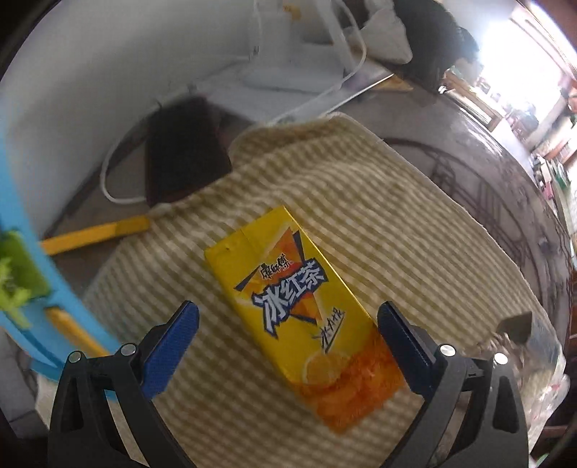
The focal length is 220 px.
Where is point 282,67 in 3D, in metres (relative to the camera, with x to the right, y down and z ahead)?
(-0.010, -0.245, 0.239)

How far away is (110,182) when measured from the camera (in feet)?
0.613

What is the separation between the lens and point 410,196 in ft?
0.650

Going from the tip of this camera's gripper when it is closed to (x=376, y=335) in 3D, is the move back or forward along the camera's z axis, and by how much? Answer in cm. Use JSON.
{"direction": "back", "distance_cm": 2.5}

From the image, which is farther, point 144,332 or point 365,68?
point 365,68

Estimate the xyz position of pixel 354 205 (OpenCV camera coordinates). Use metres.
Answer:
(0.057, -0.033, 0.188)

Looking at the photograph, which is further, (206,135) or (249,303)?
(206,135)

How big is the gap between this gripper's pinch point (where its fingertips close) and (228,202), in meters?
0.094

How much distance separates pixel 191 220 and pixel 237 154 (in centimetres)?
7.5

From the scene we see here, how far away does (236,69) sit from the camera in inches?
10.36

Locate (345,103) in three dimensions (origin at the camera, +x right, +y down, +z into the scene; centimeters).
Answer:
(7.7, -19.1, 25.4)

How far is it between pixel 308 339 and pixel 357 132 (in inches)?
8.45

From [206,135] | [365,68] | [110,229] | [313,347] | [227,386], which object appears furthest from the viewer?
[365,68]

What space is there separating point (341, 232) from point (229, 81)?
27.8cm

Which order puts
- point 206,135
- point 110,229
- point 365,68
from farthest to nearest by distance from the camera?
1. point 365,68
2. point 206,135
3. point 110,229

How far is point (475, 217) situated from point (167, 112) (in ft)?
1.365

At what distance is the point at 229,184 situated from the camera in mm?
177

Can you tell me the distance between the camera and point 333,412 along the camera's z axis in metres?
0.091

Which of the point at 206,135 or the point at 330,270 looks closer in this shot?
the point at 330,270

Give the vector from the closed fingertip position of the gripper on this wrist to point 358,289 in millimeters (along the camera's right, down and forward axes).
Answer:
(52, 1, 29)

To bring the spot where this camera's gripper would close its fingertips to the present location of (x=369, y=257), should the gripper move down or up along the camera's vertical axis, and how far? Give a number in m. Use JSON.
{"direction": "up", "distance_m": 0.023}

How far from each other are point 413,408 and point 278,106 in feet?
1.122

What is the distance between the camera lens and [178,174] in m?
0.185

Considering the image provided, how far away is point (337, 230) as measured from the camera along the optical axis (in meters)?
0.176

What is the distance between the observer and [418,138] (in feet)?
0.804

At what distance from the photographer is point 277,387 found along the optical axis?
0.427ft

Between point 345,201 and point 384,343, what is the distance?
0.124 m
